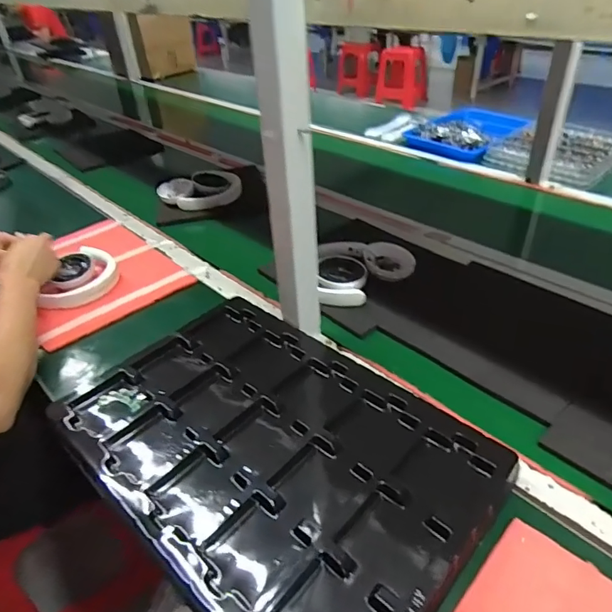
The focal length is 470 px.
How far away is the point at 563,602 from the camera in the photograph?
402mm

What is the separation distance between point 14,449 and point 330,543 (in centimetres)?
54.7

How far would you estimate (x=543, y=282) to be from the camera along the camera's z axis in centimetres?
77.8

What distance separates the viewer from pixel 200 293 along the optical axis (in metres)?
0.812

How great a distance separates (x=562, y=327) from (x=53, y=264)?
848 millimetres

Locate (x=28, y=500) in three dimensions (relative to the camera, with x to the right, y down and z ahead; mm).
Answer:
(-456, 320, 777)

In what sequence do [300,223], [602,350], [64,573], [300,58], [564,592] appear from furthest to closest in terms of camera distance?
[64,573] > [602,350] > [300,223] > [300,58] > [564,592]

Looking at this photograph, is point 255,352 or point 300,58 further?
point 255,352

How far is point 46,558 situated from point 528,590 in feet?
3.628

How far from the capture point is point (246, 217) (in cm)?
112.4

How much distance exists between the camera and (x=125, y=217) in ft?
3.369

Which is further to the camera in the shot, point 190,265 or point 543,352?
point 190,265

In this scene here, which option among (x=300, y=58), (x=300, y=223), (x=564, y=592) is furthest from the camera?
(x=300, y=223)

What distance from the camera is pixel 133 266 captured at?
0.867 meters

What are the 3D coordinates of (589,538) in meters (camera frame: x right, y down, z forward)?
(0.267, 0.220, 0.447)

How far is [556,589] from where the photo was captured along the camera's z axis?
0.411 metres

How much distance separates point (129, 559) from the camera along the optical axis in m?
1.127

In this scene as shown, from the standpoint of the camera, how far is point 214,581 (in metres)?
0.415

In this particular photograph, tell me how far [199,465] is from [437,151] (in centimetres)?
107.6

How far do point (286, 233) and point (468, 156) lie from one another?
849 millimetres

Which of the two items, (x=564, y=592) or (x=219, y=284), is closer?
(x=564, y=592)

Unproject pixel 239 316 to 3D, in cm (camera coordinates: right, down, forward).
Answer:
(-10.0, 1.6, 70.8)

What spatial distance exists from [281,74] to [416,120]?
1103mm
